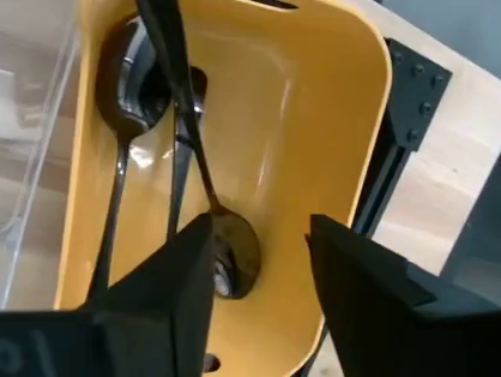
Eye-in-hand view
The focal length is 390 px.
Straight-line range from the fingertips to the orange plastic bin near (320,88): 13.4 centimetres.
